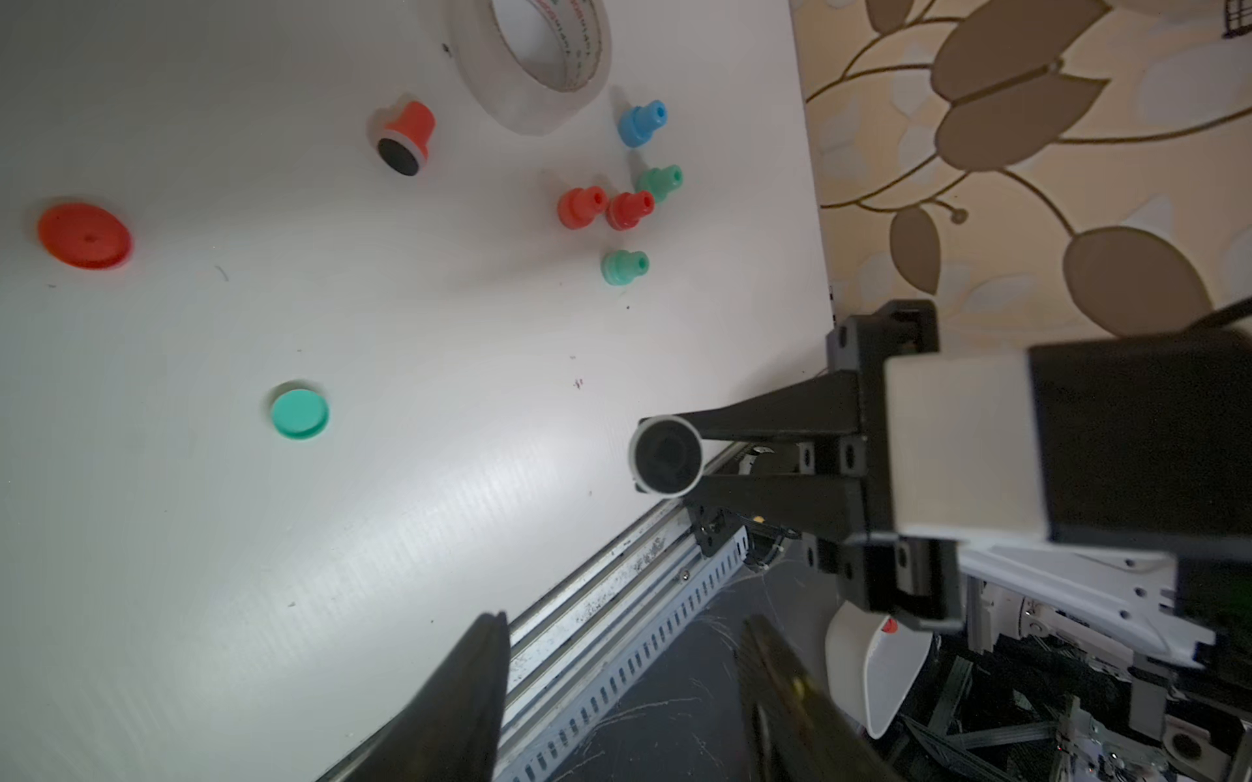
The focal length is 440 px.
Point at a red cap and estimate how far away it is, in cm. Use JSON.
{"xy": [580, 204], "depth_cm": 31.9}
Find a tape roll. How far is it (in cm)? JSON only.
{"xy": [532, 101], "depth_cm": 28.0}
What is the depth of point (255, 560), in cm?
23.7
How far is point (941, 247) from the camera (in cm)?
54.9
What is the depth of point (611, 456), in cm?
38.1
